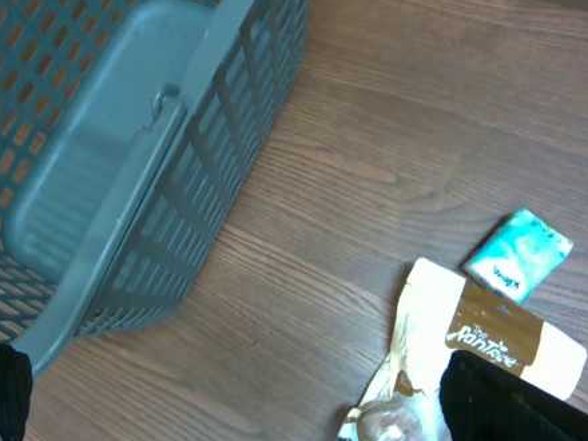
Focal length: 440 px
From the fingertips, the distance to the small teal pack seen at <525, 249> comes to 0.382 metres.
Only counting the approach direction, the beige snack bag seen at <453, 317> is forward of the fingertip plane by 0.215 metres.
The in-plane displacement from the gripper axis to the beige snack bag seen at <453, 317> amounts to 0.185 metres right and 0.161 metres down.
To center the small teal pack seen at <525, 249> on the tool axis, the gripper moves 0.258 metres right and 0.120 metres down.
